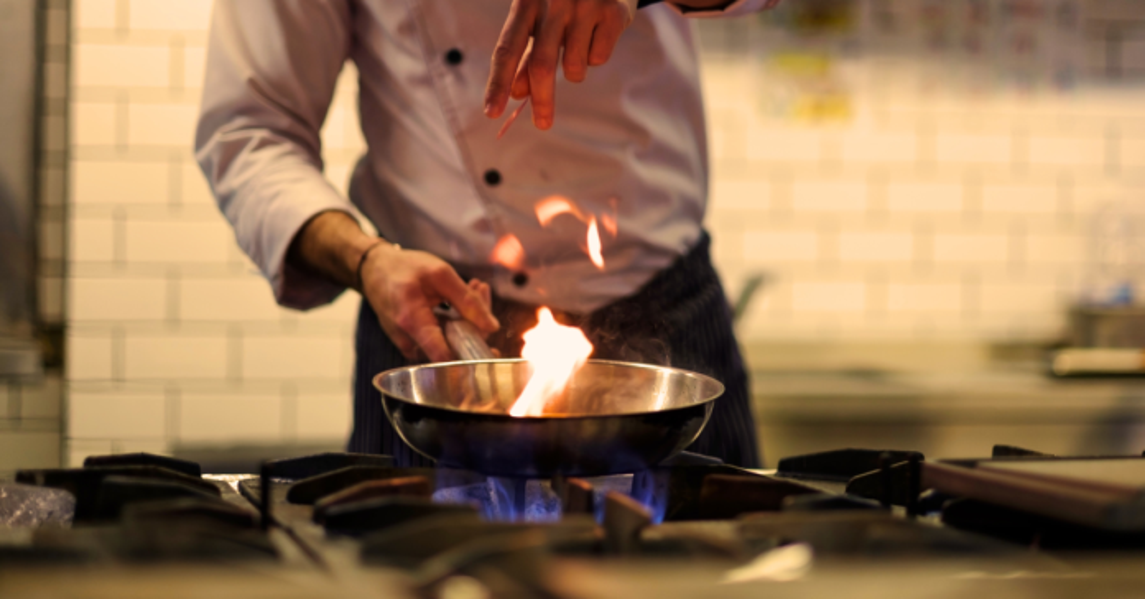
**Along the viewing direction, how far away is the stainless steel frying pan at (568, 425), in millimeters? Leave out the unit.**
998

